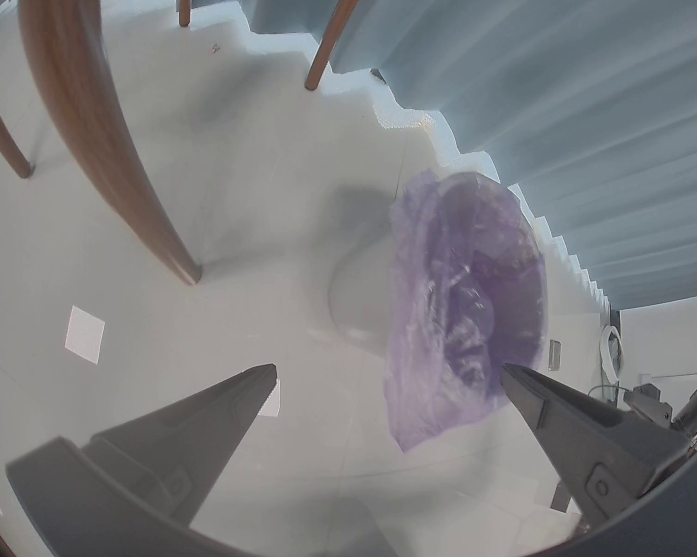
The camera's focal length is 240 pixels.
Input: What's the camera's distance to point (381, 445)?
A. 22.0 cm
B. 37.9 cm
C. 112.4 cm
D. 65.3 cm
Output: B
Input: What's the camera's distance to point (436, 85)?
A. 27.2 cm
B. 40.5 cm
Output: B
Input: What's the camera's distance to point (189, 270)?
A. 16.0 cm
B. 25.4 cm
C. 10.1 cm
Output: B
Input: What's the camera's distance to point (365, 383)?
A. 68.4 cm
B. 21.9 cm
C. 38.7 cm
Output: C
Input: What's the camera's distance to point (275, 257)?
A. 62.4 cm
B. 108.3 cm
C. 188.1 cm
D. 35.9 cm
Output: D
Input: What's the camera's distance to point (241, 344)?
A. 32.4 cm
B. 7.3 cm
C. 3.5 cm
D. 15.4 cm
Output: A
